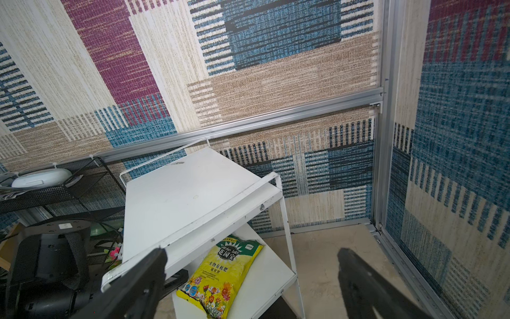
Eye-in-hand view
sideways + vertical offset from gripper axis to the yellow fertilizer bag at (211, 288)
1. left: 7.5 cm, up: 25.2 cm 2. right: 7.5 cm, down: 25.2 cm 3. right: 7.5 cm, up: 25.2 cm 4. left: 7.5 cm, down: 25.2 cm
4
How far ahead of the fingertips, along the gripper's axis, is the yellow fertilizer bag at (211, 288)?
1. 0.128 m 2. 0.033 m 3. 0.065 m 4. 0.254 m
1
